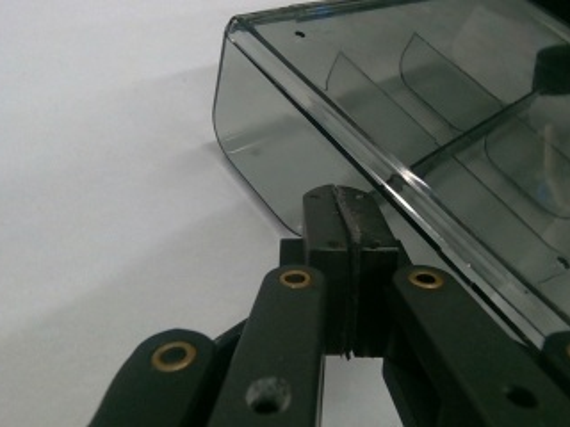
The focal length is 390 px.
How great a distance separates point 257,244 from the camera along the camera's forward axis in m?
0.132

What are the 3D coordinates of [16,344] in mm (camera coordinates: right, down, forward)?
(-65, 32, 96)

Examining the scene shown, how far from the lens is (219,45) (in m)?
0.190

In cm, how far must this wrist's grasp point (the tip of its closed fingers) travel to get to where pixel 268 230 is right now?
3.0

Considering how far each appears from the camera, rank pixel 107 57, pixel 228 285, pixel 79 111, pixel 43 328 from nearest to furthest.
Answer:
pixel 43 328 < pixel 228 285 < pixel 79 111 < pixel 107 57

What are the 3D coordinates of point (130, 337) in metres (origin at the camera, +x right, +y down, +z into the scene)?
(-0.041, 0.033, 0.104)

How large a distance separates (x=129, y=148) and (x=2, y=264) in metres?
0.054

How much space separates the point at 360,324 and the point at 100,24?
17.4 centimetres

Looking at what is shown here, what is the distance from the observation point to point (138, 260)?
4.59 inches

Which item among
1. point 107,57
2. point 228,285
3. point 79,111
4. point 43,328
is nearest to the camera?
point 43,328

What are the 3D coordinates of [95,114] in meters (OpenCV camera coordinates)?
(-0.070, -0.036, 0.143)

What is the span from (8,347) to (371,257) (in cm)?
8.9

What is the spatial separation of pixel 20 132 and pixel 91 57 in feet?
0.159

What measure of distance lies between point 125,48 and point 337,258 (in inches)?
5.74

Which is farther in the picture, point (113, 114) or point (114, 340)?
point (113, 114)

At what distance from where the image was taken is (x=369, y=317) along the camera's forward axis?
77mm

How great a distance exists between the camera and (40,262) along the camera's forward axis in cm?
10.8

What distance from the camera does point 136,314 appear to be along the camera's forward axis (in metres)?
0.108

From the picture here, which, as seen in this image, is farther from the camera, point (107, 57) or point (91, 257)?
point (107, 57)

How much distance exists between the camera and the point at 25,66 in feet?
0.482

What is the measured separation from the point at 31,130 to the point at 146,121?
3.8 cm

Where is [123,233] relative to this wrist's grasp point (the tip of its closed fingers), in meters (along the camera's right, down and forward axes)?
(-0.063, 0.004, 0.009)

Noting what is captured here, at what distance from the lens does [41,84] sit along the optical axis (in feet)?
0.473

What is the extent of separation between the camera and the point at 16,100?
13.7 centimetres

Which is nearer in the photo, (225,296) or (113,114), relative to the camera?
(225,296)

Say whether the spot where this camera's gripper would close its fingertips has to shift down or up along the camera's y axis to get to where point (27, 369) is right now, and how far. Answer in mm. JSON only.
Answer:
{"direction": "down", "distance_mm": 35}
